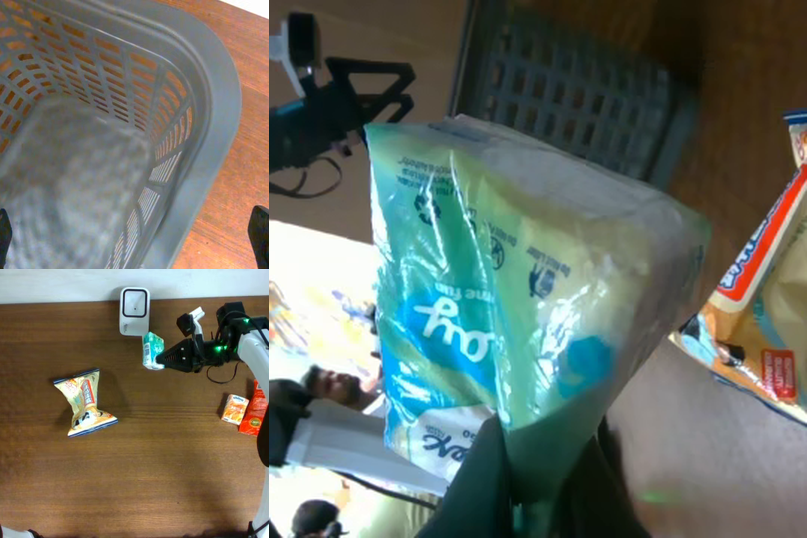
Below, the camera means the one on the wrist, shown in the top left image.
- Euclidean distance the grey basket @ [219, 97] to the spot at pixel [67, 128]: 32.1 centimetres.
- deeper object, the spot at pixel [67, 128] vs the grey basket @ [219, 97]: The spot at pixel [67, 128].
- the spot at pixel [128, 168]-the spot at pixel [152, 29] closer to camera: The spot at pixel [152, 29].
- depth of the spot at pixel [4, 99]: 35.4 centimetres.
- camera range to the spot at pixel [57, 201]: 38.9 centimetres.
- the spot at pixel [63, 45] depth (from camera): 24.8 centimetres.
